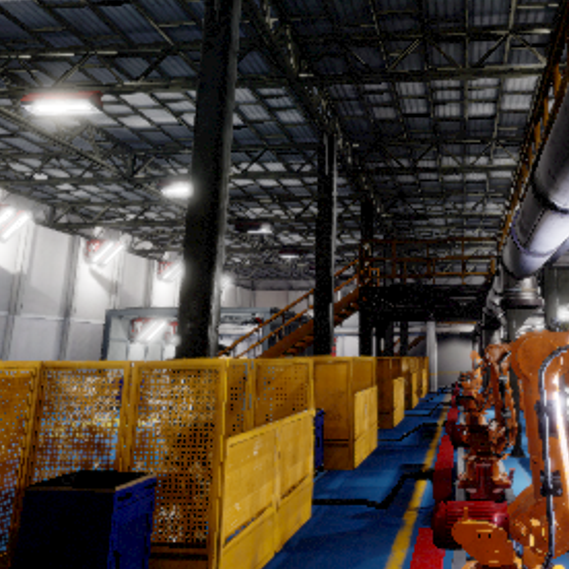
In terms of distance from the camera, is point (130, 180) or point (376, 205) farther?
point (376, 205)

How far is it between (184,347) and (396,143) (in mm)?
13944

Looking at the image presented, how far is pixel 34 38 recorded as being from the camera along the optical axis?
15.3m

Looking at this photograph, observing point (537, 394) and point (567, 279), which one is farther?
point (567, 279)

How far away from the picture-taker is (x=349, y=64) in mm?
15371

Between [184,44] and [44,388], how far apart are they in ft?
32.0

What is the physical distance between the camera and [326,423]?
14812mm

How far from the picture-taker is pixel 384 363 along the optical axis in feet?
73.7

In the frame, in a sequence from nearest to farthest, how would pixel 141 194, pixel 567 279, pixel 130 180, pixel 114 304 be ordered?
pixel 567 279 → pixel 130 180 → pixel 141 194 → pixel 114 304

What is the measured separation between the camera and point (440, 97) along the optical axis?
17.3 m

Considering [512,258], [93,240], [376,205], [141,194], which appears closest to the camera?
[512,258]

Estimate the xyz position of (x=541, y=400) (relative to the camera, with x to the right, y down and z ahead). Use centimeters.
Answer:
(184, 81, 466)

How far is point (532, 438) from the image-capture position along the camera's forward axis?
15.7 feet

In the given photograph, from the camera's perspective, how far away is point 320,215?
1738 centimetres

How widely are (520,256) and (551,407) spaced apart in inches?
101

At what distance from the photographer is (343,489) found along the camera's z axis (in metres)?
12.6

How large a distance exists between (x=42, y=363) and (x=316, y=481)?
729cm

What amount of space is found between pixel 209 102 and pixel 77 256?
2653 centimetres

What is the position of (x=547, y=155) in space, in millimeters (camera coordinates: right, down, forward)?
(1602, -777, 3747)

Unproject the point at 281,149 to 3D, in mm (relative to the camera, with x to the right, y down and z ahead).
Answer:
(-29, -4638, 22224)

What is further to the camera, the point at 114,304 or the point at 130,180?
the point at 114,304

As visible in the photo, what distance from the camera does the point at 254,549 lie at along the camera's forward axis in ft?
26.5

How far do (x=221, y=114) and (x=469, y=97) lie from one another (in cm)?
1014
